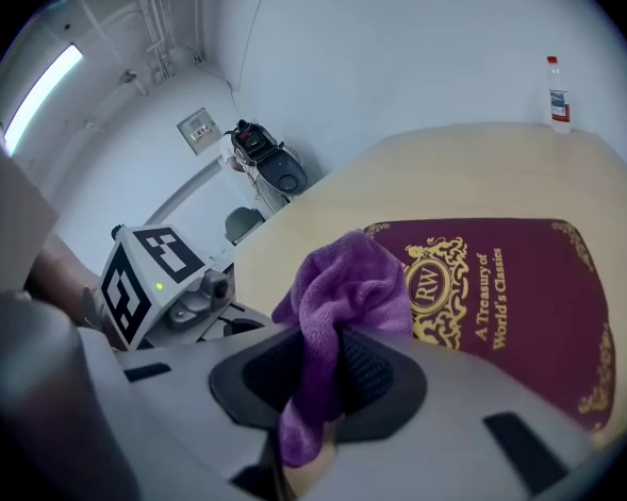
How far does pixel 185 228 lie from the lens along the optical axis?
200.2cm

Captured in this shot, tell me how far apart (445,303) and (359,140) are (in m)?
1.189

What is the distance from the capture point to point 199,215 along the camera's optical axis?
2.047 meters

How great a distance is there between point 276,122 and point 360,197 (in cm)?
178.6

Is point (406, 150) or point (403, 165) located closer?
point (403, 165)

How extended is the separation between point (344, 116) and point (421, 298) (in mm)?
1232

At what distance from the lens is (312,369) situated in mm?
97

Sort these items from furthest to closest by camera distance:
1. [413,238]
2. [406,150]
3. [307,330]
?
[406,150] > [413,238] > [307,330]

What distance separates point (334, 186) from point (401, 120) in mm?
622

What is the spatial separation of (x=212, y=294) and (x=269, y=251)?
27.7 cm

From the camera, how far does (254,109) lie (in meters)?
1.542

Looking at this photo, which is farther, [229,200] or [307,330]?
[229,200]

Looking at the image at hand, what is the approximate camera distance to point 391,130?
0.716 meters

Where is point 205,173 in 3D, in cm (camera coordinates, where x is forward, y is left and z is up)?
(192.2, 155.6, 108.3)

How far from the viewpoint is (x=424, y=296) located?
10.0 cm

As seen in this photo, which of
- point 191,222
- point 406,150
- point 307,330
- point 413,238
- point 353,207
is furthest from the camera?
point 191,222

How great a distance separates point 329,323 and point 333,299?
1.8cm

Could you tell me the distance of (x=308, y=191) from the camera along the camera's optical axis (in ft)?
2.066

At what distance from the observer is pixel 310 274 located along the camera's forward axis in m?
0.123

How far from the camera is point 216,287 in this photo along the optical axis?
5.16 inches

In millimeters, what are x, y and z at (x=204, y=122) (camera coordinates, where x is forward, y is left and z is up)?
(1629, 1555, 1774)

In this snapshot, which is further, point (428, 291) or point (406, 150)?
point (406, 150)

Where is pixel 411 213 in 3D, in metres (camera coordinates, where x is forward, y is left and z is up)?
(0.236, -0.163, 0.062)
